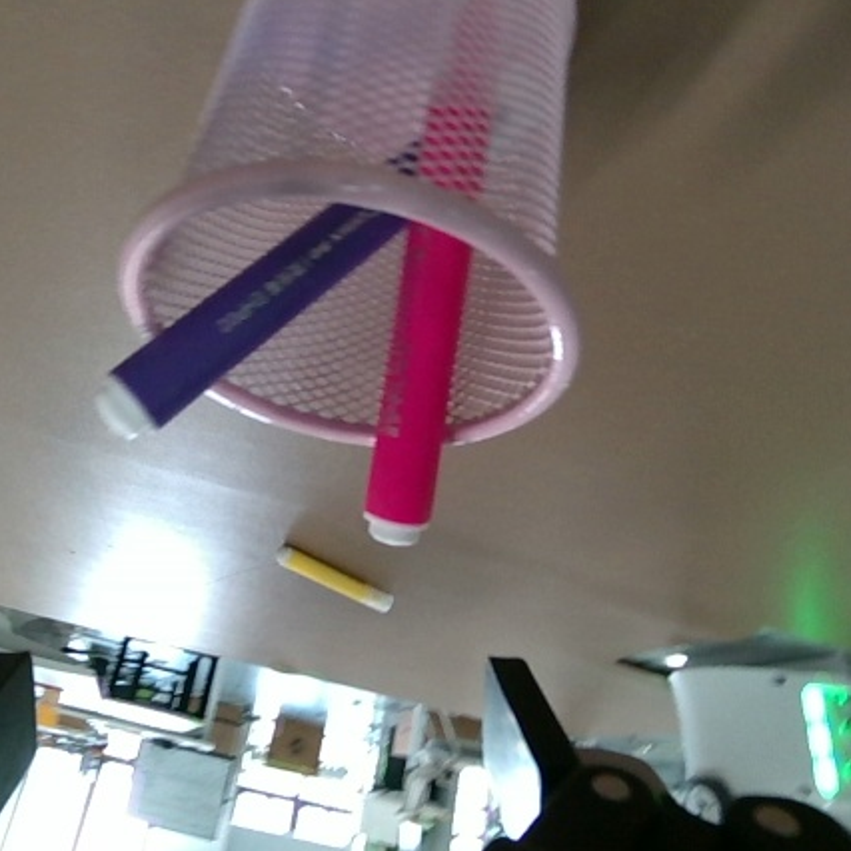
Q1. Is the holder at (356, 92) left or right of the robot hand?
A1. Right.

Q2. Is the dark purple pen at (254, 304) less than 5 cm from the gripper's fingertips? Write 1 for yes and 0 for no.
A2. 0

